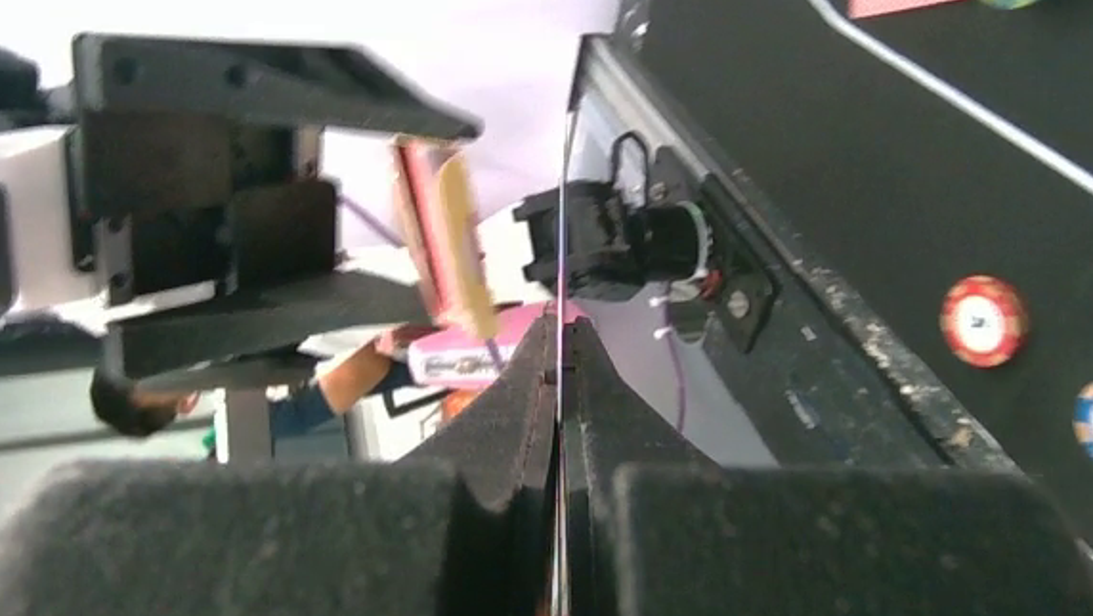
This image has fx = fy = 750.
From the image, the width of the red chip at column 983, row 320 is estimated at 40 mm.
